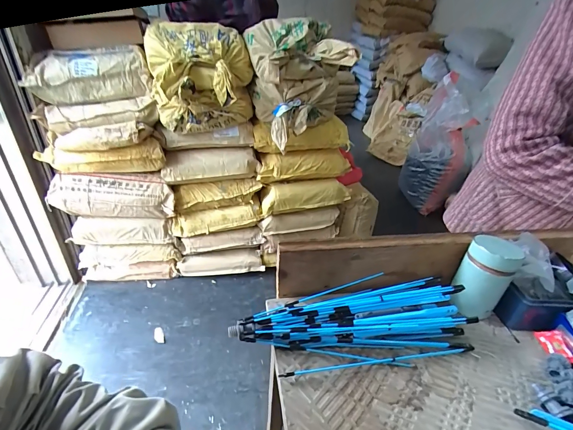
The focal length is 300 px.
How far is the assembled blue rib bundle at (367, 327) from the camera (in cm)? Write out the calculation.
Edges: (238, 339), (476, 317)
True span ≈ 32.1 cm
Apparent span = √((476 − 238)² + (339 − 317)²) = 239 px
Distance from the camera = focal length × true span / apparent span = 300 × 32.1 / 239 = 40.3 cm
